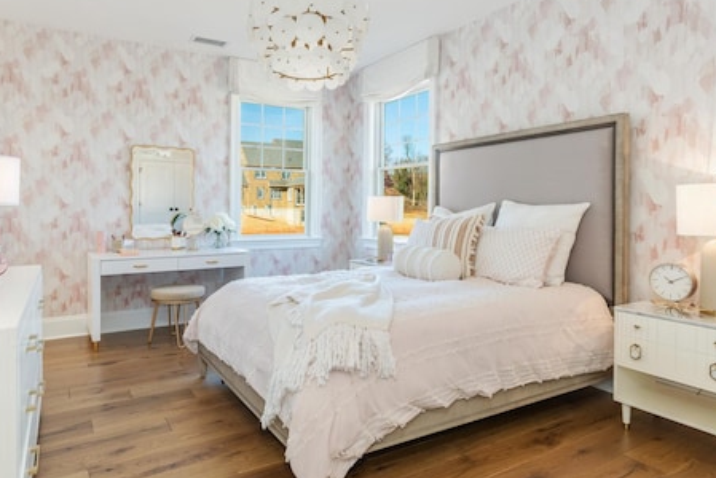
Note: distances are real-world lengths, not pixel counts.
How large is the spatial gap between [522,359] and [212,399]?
1732mm

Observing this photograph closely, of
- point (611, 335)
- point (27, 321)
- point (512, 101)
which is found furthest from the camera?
point (512, 101)

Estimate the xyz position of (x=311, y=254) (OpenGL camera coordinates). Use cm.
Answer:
(-53, -16, -528)

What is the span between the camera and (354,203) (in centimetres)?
543

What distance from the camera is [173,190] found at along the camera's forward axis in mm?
4424

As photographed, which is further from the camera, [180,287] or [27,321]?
[180,287]

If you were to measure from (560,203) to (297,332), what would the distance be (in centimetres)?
216

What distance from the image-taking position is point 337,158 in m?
5.35

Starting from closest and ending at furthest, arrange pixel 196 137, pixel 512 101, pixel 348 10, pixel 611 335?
pixel 348 10 < pixel 611 335 < pixel 512 101 < pixel 196 137

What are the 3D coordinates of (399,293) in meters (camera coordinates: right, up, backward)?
(0.21, -0.29, -2.68)

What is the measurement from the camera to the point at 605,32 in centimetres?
317

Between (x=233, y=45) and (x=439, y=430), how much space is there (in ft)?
12.0

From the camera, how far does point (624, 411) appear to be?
2.76m

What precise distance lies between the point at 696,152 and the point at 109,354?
159 inches

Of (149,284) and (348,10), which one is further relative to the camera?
(149,284)

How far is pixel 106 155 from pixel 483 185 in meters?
3.26

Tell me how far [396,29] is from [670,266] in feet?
8.87

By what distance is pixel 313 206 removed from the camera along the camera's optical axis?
210 inches

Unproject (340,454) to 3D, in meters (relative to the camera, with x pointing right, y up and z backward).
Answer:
(-0.08, -0.82, -1.89)

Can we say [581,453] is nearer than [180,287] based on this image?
Yes

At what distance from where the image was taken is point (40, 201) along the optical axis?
3.82 metres

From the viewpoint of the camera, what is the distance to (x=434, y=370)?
2.23 m

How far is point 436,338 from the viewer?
2270mm
